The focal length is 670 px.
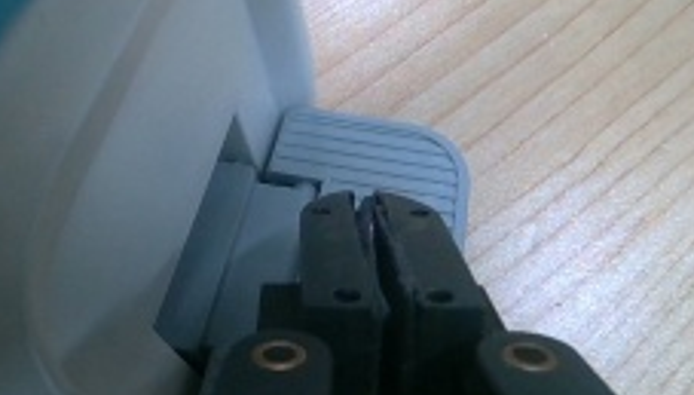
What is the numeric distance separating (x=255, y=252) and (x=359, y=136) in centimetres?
3.3

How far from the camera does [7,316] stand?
70 millimetres

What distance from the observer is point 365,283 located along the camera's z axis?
80 millimetres

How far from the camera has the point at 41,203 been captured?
71 millimetres

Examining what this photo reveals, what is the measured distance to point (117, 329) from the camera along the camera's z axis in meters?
0.086

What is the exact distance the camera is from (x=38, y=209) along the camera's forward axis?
0.232ft

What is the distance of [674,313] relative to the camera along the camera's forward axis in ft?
0.386

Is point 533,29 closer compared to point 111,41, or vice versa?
point 111,41

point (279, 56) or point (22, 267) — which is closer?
point (22, 267)

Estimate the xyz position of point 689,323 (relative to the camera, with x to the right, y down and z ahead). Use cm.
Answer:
(5.8, 2.1, 11.7)

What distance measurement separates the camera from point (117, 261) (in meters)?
0.088

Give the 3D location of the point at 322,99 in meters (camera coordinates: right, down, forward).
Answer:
(-0.006, -0.022, 0.152)

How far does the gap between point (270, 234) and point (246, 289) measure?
11 mm

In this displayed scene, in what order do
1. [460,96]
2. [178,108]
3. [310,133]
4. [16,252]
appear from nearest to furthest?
[16,252] < [178,108] < [310,133] < [460,96]

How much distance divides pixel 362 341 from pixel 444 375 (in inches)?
0.39

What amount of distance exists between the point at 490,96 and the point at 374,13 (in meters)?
0.039

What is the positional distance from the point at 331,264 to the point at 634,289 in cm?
6.4

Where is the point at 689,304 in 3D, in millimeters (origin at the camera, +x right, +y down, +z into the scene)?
(59, 19, 118)

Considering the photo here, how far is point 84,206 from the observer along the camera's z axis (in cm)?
7.9

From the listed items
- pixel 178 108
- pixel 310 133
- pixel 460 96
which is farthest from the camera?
pixel 460 96

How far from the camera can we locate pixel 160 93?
0.089m

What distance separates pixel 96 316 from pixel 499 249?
0.075 m

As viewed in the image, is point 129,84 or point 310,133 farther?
point 310,133
